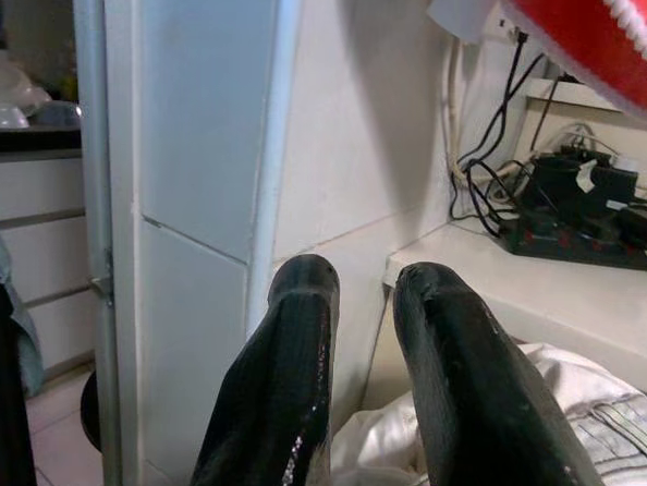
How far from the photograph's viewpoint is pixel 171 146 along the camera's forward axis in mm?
313

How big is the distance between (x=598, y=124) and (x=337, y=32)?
0.680 metres

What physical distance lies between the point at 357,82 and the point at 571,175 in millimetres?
515

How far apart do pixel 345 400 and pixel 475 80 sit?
41.4 centimetres

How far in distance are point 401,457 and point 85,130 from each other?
32.9cm

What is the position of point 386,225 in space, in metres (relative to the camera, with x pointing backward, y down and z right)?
(-0.450, -0.019, 0.064)

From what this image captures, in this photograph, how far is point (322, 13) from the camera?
0.257m

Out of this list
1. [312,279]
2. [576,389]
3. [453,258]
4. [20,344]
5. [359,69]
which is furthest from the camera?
[453,258]

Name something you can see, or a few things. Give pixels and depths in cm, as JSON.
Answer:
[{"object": "red cloth", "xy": [596, 33], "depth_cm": 26.2}]

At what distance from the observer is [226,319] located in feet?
1.078

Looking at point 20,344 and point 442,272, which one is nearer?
point 442,272

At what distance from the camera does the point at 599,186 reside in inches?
26.54

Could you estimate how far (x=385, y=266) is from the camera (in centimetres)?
48.8

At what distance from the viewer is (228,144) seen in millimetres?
283

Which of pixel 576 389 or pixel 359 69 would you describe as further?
pixel 359 69

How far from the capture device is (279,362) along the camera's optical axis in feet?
0.210

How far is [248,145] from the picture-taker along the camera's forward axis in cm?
27.5

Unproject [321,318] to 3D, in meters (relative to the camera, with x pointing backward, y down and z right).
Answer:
(-0.073, 0.012, 0.000)
